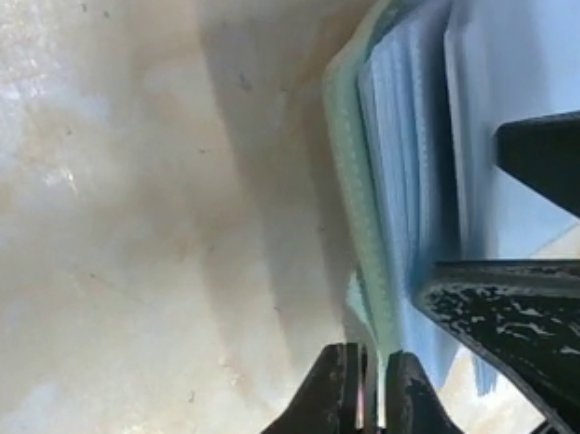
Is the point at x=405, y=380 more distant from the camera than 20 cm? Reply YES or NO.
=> NO
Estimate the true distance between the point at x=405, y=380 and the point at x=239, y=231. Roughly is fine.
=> ~8 cm
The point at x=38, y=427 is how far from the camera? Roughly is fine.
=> ~17 cm
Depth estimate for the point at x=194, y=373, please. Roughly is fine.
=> ~19 cm
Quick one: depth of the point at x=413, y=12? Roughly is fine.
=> ~20 cm
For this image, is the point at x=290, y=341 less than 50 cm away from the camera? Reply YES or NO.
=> YES
